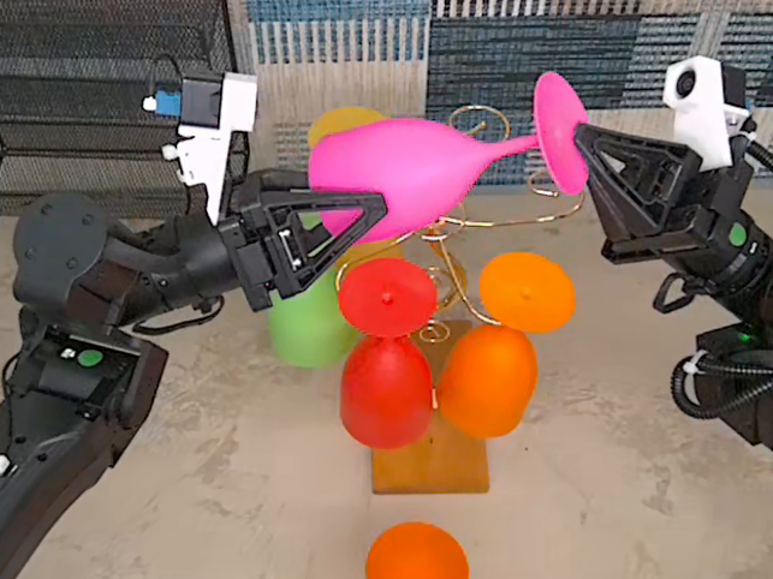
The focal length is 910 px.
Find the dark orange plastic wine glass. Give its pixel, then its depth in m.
(417, 577), 0.796 m
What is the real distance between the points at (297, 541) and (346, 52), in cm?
57.6
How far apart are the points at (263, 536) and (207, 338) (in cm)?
26.4
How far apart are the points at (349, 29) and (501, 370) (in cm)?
51.6
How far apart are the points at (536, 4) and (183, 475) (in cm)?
66.9
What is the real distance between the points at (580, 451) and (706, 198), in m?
0.487
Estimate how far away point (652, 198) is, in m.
0.580
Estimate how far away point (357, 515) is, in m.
0.950
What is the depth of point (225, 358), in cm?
106.8
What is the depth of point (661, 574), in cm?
90.2
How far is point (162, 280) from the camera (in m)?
0.585
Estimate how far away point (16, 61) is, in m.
1.105
